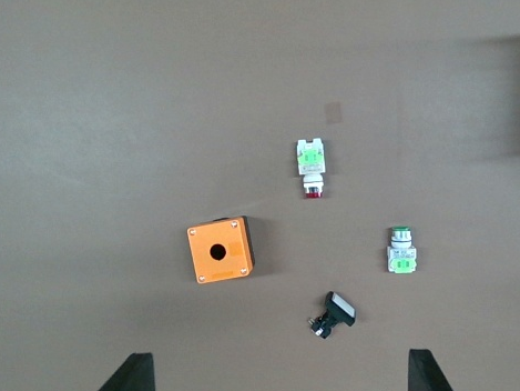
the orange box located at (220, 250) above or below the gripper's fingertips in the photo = above
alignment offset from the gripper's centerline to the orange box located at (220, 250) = left 11.4 cm; down 4.5 cm
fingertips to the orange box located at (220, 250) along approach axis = 41.4 cm
